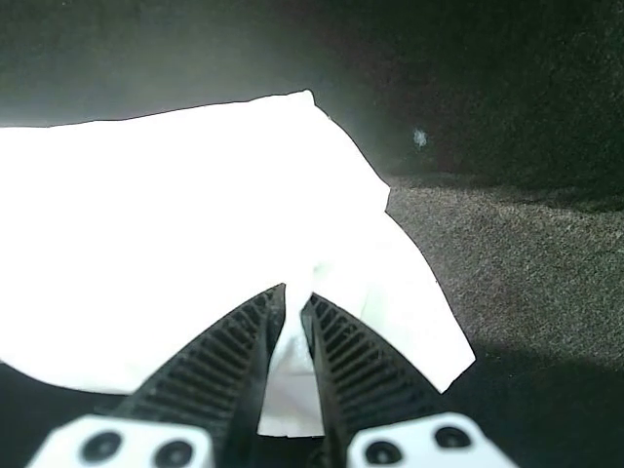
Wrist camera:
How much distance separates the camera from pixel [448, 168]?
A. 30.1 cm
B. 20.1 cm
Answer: B. 20.1 cm
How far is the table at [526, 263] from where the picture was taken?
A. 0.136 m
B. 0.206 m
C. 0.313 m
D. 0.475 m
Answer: B. 0.206 m
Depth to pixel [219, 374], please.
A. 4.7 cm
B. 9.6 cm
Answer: B. 9.6 cm
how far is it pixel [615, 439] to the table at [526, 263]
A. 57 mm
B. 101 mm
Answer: B. 101 mm
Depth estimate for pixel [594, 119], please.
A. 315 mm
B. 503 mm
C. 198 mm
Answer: C. 198 mm
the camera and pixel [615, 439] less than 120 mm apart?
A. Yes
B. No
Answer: B. No
